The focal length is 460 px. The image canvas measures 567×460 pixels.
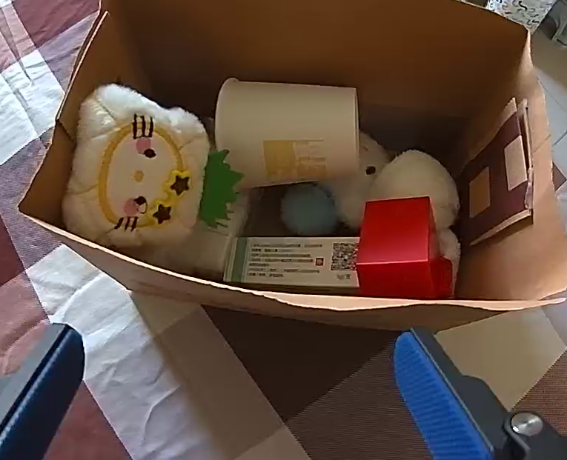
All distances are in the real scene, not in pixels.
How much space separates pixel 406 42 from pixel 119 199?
6.95 inches

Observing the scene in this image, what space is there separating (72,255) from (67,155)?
0.16m

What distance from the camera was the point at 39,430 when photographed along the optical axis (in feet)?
0.25

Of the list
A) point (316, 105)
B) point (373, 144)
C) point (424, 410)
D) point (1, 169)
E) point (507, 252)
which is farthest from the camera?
point (1, 169)

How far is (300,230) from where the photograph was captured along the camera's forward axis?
311 millimetres

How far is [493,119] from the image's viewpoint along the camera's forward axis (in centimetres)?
23.0

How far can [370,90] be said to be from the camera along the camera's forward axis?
27.8 centimetres

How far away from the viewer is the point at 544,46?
1320 mm

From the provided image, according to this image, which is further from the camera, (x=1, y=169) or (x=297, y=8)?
(x=1, y=169)

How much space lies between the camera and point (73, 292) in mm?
314

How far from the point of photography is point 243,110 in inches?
9.66

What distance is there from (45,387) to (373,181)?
234 millimetres

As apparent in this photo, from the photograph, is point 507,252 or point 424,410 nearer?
point 424,410

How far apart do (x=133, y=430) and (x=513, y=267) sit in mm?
263

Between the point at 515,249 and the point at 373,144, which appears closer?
the point at 515,249

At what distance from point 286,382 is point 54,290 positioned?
0.610ft

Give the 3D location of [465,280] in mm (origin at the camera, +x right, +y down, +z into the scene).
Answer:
(110, 31, 260)

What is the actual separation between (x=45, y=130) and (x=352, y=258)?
0.28 metres

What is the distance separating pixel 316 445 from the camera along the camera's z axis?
289mm

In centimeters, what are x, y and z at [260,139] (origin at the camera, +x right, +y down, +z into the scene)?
(-1.2, -5.0, 24.7)

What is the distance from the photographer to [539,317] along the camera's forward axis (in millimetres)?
318

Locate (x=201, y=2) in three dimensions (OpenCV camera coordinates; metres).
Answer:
(-0.043, -0.124, 0.223)

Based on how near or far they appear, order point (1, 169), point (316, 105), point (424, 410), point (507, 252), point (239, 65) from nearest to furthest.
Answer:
point (424, 410)
point (507, 252)
point (316, 105)
point (239, 65)
point (1, 169)
